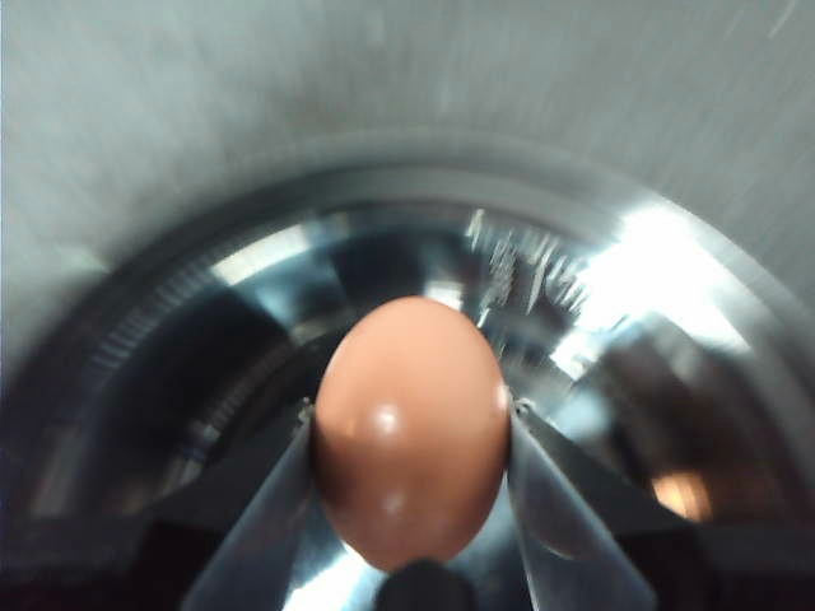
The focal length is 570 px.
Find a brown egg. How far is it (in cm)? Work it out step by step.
Pixel: (411, 419)
Opposite edges: (315, 433), (507, 433)
Size in the image = 507 - 315 = 192 px
Physical size ≈ 3.8 cm
Depth = focal length * physical size / size in the image = 570 * 3.8 / 192 = 11.3 cm
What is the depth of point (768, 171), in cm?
30.7
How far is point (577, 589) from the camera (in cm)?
9.0
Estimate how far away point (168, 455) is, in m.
0.203
